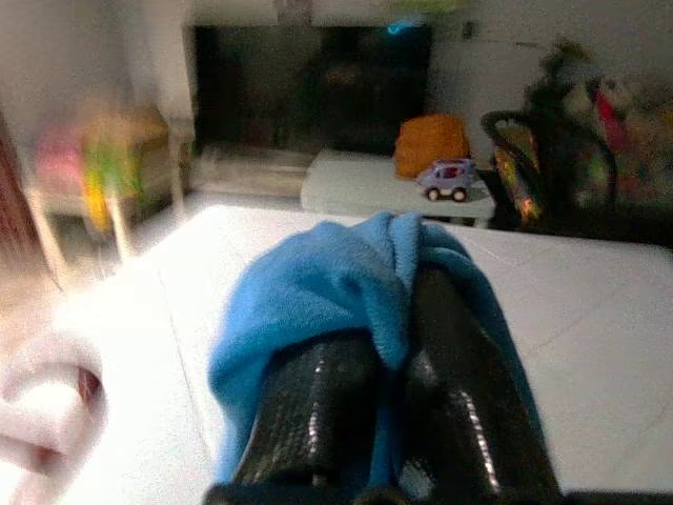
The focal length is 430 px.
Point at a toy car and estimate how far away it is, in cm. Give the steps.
Pixel: (447, 178)
Endpoints: (445, 160), (445, 195)
Apparent span = 195 - 160 = 35 px
Physical span ≈ 11.6 cm
Distance from the camera = focal length * physical span / apparent span = 430 * 11.6 / 35 = 142.5 cm
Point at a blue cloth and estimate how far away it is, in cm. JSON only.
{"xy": [332, 278], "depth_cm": 6.9}
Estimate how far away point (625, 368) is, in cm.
42.0
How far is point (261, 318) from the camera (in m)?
0.067
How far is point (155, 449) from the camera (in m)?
0.317
